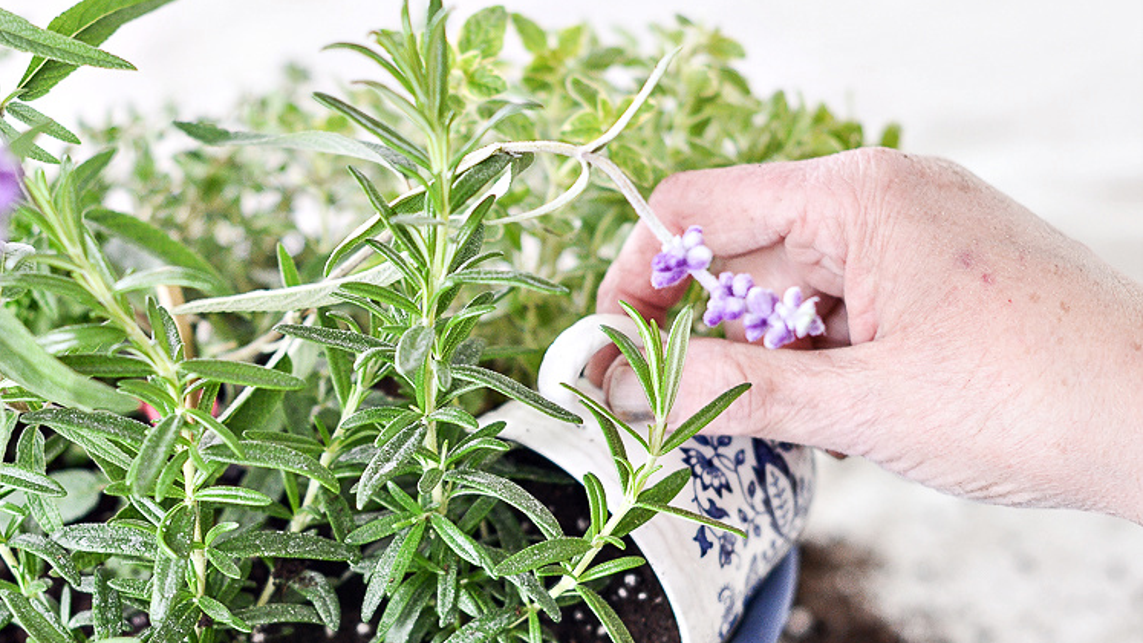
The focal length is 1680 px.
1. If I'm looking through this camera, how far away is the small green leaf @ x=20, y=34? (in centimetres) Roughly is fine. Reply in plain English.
The distance between the camera and the small green leaf @ x=20, y=34 comes out to 36 cm.
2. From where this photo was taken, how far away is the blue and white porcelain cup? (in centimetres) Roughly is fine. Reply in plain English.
In camera coordinates, the blue and white porcelain cup has a depth of 45 cm.
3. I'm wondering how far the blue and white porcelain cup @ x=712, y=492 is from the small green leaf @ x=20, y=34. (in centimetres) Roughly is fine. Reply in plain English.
The straight-line distance between the small green leaf @ x=20, y=34 and the blue and white porcelain cup @ x=712, y=492 is 21 cm.
